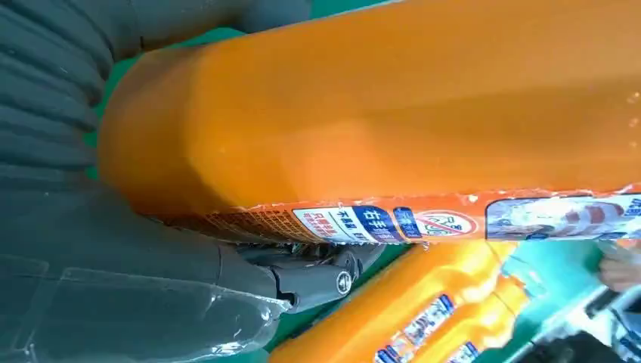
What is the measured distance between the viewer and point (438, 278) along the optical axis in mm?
283

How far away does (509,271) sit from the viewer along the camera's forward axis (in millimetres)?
450

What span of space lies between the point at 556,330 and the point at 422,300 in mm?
612

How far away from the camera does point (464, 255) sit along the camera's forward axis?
28.7 centimetres

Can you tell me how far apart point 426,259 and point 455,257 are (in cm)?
2.5

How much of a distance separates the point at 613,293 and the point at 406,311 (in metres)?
0.754

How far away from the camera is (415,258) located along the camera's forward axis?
29.4cm

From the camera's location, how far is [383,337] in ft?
0.886

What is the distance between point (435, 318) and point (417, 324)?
18 millimetres

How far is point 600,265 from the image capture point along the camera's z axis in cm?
60.6

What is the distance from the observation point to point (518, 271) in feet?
1.521

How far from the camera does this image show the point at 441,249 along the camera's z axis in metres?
0.289

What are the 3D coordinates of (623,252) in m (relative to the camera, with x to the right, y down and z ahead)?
(0.426, 0.097, 0.456)

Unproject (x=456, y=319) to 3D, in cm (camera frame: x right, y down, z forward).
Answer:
(15.1, 15.2, 36.3)

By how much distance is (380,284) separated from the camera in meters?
0.290

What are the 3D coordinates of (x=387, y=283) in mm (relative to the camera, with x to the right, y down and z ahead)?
(58, 88, 287)
